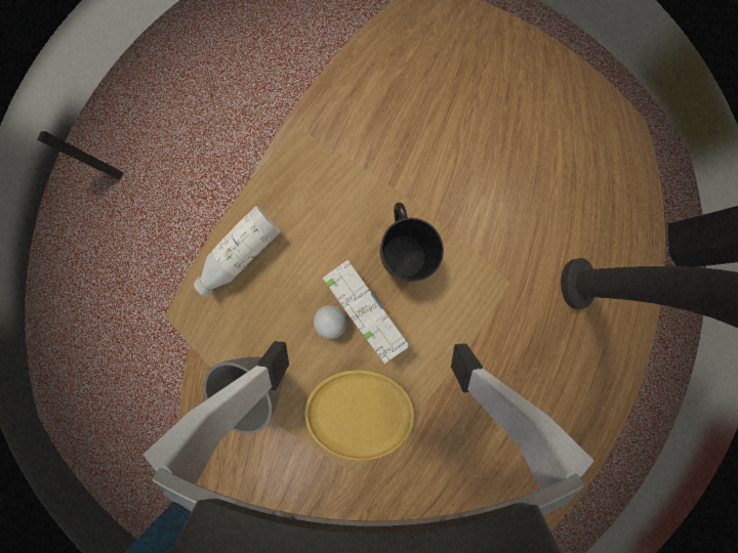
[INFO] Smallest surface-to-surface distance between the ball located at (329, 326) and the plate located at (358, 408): 5cm
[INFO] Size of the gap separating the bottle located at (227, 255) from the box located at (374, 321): 9cm
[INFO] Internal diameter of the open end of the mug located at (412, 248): 7cm
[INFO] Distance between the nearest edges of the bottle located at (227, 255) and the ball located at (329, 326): 11cm
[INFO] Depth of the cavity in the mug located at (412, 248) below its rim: 6cm
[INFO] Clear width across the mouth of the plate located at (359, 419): 15cm
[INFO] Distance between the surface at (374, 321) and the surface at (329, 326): 6cm
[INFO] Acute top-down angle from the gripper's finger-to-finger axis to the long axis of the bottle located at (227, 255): 42 degrees
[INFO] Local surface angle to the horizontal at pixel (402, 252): 0 degrees
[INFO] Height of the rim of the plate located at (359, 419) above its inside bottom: 1cm
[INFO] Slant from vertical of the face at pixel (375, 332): 90 degrees
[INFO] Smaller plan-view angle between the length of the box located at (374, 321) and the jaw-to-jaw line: 54 degrees
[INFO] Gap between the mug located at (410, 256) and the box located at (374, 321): 3cm
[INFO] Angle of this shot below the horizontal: 87 degrees
